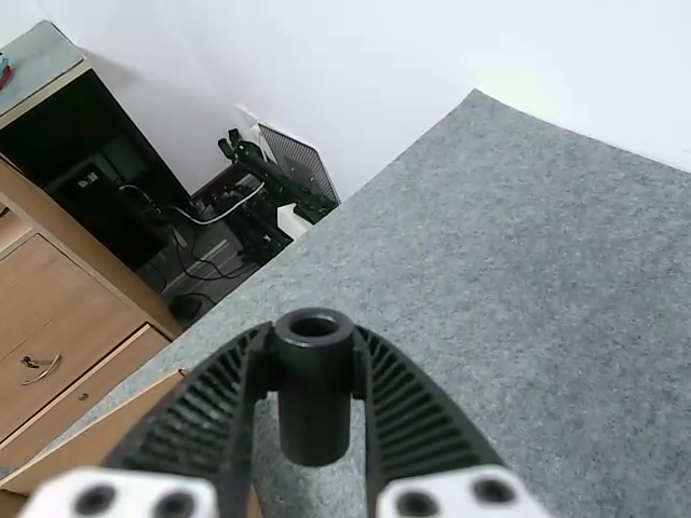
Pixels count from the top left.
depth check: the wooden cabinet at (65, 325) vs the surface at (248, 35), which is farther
the wooden cabinet at (65, 325)
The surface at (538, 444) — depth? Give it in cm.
approx. 35.1 cm
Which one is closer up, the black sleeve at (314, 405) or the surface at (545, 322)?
the black sleeve at (314, 405)
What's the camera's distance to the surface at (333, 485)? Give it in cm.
approx. 38.7 cm
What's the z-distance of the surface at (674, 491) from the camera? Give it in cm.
approx. 30.7 cm
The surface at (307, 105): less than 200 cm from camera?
yes
